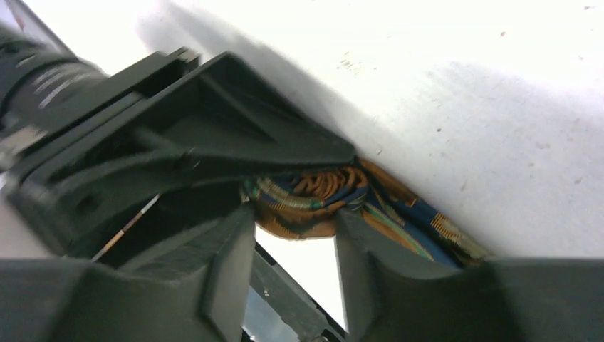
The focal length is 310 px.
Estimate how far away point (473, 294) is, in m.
0.040
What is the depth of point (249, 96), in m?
0.151
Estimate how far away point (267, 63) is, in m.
0.165
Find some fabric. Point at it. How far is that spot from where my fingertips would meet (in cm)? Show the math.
Where the fingertips would meet: at (293, 208), depth ~ 14.9 cm
Fabric: at (298, 199), depth ~ 14.4 cm
Ahead = object depth - fingertip depth = 14.4 - 14.9 = -0.5 cm
Right of the fingertips ~ 0.3 cm
Down from the fingertips ~ -0.5 cm
Straight-line distance = sqrt(ahead**2 + right**2 + down**2) = sqrt((-0.5)**2 + 0.3**2 + (-0.5)**2) = 0.8 cm
